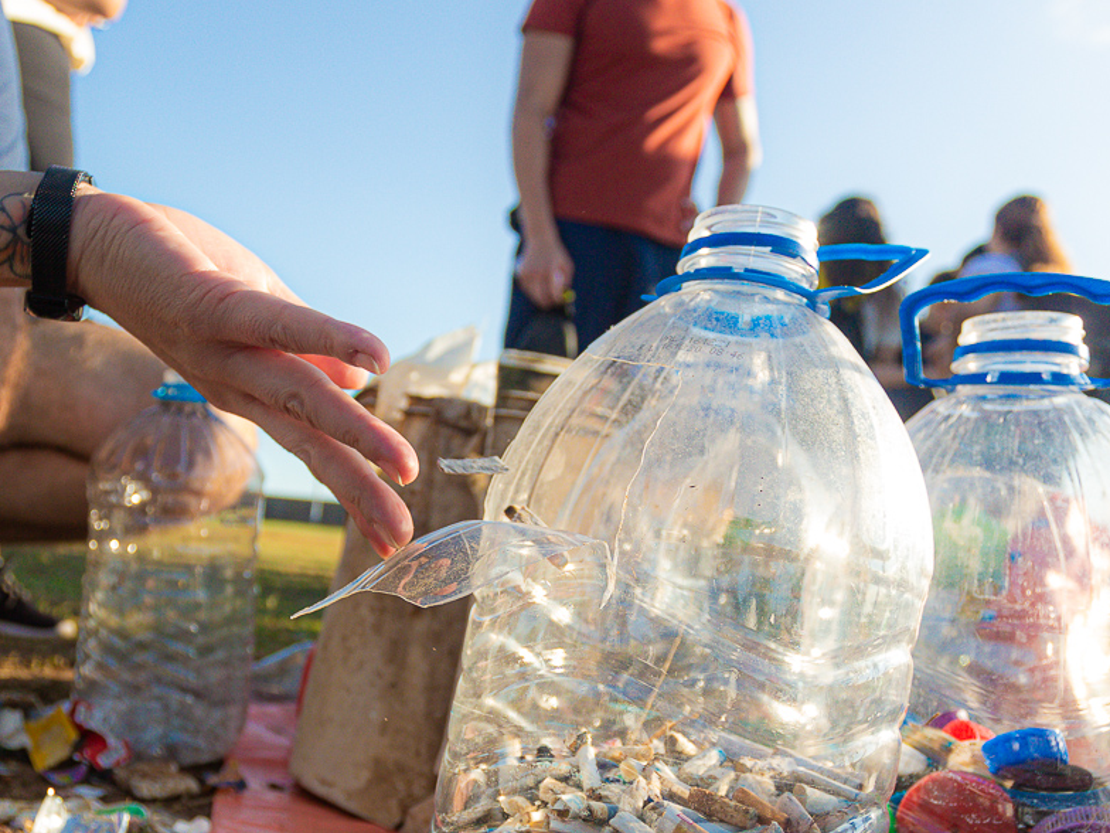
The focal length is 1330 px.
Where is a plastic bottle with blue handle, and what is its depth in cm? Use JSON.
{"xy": [1048, 784], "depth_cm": 47.5}
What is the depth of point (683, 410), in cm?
50.7
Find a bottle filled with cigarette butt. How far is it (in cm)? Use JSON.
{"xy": [678, 758], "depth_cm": 46.6}
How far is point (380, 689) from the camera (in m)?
0.810
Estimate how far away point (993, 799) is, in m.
0.476
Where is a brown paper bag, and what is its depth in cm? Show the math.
Position in the image: (392, 648)
Edge pixels: (351, 809), (452, 401)
Span in pixels = √((452 − 351)² + (809 − 401)²) = 420 px
Physical span ≈ 25.5 cm
Depth = focal length × physical span ÷ span in pixels = 1330 × 25.5 ÷ 420 = 80.8 cm
